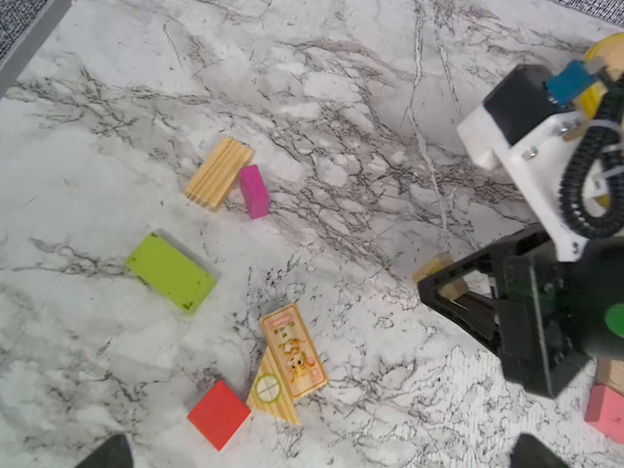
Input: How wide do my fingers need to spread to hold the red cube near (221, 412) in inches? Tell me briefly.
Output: About 1.2 inches.
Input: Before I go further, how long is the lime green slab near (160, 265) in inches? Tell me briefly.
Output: around 2.4 inches
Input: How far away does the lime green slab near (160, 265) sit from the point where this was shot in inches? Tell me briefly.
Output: About 11.1 inches.
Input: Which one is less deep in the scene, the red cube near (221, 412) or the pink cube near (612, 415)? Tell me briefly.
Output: That's the red cube.
